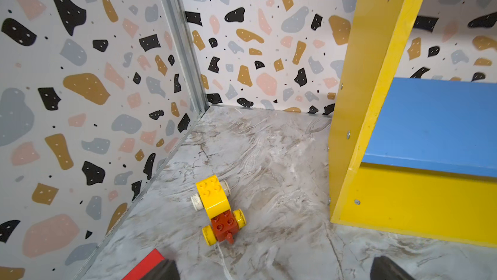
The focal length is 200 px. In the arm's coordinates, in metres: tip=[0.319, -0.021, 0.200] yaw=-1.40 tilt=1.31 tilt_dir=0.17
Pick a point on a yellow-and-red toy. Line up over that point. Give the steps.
Yellow-and-red toy: at (210, 199)
Going straight down, the gripper lands: below the picture
Error right in the picture ≈ -0.089 m
Error up in the picture ≈ 0.127 m
Picture right, in the arm's axes = (cos(yaw), sin(yaw)) = (cos(-1.40), sin(-1.40)) = (0.170, -0.985)
Picture up, in the arm's axes = (-sin(yaw), cos(yaw)) = (0.985, 0.170)
Move = error right × picture right + error up × picture up = -0.089 × (0.170, -0.985) + 0.127 × (0.985, 0.170) = (0.110, 0.109) m
New position = tip + move = (0.319, -0.021) + (0.110, 0.109) = (0.429, 0.088) m
Distance to move = √(0.110² + 0.109²) = 0.155 m
Already lined up (within 0.02 m)? 0.155 ≥ 0.02, so no
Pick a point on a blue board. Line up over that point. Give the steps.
Blue board: at (488, 130)
Going straight down, the gripper lands: below the picture
Error right in the picture ≈ 0.263 m
Error up in the picture ≈ 0.165 m
Picture right, in the arm's axes = (cos(yaw), sin(yaw)) = (cos(-1.40), sin(-1.40)) = (0.170, -0.985)
Picture up, in the arm's axes = (-sin(yaw), cos(yaw)) = (0.985, 0.170)
Move = error right × picture right + error up × picture up = 0.263 × (0.170, -0.985) + 0.165 × (0.985, 0.170) = (0.207, -0.231) m
New position = tip + move = (0.319, -0.021) + (0.207, -0.231) = (0.526, -0.252) m
Distance to move = √(0.207² + (-0.231)²) = 0.310 m
Already lined up (within 0.02 m)? 0.310 ≥ 0.02, so no
